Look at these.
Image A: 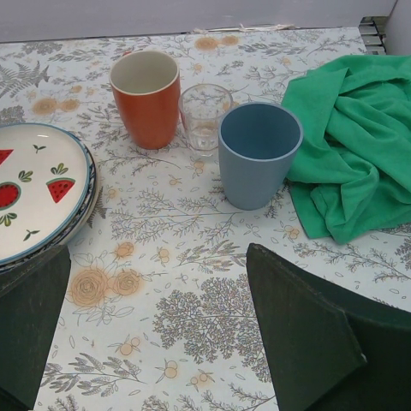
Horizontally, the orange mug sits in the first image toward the left.
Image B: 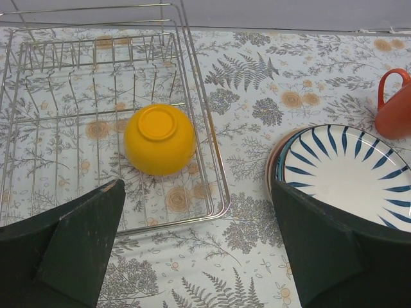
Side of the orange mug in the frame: right.
